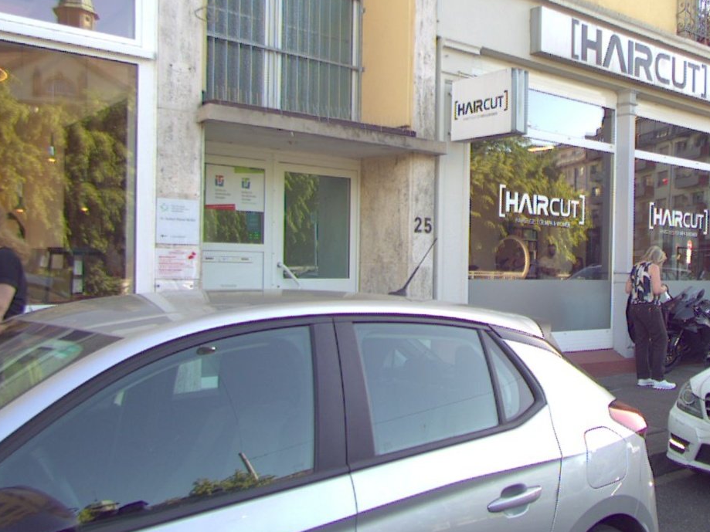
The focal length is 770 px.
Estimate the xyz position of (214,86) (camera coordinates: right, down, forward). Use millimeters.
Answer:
(-1309, -1638, 7514)

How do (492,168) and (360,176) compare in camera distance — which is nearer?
(360,176)

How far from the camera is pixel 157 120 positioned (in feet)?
20.7

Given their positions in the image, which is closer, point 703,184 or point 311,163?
point 311,163

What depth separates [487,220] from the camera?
50.0ft

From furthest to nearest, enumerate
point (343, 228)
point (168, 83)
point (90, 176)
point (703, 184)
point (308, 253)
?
point (703, 184)
point (308, 253)
point (343, 228)
point (90, 176)
point (168, 83)

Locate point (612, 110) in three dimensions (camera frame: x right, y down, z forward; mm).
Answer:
(3438, -2021, 9957)

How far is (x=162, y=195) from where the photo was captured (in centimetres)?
630

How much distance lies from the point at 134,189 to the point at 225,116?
0.90m

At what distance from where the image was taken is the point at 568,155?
15967 mm

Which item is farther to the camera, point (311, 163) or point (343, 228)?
point (343, 228)

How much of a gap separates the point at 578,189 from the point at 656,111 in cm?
162

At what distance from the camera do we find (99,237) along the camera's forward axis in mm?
7706

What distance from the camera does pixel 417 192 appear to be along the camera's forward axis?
7720mm

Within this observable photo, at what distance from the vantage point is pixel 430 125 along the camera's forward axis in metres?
7.80

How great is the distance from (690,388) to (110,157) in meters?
5.47

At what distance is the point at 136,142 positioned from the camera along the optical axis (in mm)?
6221

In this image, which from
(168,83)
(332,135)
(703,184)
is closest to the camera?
(168,83)

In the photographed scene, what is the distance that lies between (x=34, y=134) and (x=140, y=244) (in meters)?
4.43

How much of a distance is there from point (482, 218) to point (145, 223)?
988cm

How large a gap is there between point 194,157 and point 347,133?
1.45 m

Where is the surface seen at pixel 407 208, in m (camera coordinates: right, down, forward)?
(0.54, -0.56, 7.75)

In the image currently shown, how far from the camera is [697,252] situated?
519 inches
